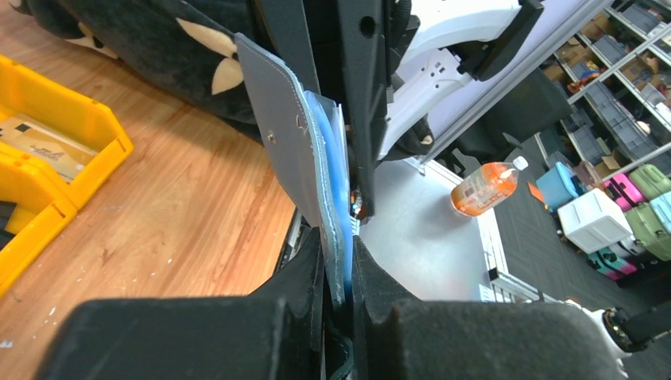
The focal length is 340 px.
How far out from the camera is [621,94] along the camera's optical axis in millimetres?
4123

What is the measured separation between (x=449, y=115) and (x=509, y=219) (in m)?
2.48

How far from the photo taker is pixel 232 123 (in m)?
0.64

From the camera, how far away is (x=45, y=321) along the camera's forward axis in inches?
13.63

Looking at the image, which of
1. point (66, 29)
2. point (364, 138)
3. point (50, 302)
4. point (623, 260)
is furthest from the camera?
point (623, 260)

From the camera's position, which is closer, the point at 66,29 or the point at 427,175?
the point at 66,29

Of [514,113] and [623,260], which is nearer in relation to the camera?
[514,113]

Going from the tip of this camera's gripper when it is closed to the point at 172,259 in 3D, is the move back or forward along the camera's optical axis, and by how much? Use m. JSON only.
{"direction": "forward", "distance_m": 0.300}

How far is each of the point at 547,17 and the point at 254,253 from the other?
724mm

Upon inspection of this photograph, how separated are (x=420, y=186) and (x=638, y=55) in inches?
194.46

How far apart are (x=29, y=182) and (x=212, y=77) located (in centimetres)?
26.3

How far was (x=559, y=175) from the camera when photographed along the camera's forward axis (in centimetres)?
370.1

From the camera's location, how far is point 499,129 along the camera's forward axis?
2.33 meters

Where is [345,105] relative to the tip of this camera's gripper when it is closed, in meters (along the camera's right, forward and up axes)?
(0.002, 0.002, 0.057)

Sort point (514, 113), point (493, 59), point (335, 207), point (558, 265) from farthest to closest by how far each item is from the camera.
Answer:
point (558, 265) → point (514, 113) → point (493, 59) → point (335, 207)

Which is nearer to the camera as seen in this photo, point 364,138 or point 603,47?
point 364,138

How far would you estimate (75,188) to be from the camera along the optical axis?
390mm

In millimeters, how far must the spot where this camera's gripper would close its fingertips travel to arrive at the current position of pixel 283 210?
462

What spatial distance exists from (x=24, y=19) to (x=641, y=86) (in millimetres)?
5326

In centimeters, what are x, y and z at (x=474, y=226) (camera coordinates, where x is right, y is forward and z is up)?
(36.1, 92.8, -8.8)

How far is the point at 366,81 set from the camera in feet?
0.48

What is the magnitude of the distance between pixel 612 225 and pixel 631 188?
695 mm

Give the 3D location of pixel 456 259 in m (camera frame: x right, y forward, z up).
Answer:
(0.270, 0.797, -0.153)

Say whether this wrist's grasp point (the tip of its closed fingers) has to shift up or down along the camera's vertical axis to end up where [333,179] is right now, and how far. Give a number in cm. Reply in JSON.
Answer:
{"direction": "up", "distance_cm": 2.3}

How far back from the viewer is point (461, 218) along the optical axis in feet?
3.00

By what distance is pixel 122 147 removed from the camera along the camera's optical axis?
1.506 feet

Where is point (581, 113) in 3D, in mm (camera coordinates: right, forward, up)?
(3169, 4453, 1054)
